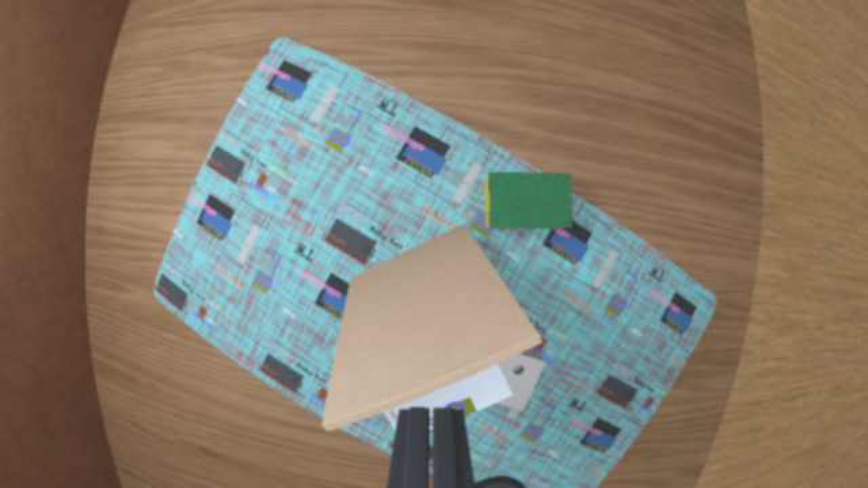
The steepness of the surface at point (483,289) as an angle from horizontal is 73°.
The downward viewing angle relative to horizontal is 87°.
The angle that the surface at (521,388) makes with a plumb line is 90°.
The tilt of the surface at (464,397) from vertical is 90°.
